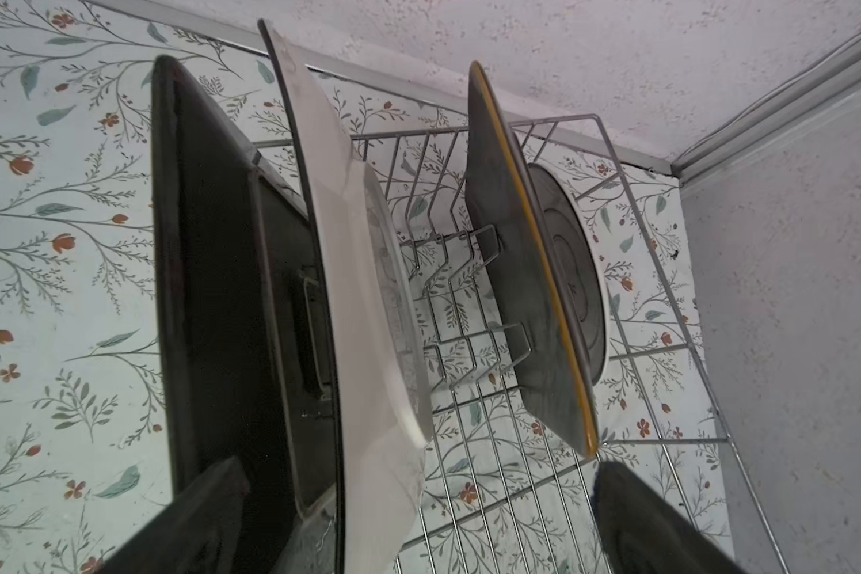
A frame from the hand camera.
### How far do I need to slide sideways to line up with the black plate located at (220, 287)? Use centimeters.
left 7.3

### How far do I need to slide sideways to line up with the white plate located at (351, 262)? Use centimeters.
left 2.6

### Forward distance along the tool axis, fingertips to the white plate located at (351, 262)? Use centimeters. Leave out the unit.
7.7

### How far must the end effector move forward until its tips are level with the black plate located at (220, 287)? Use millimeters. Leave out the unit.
63

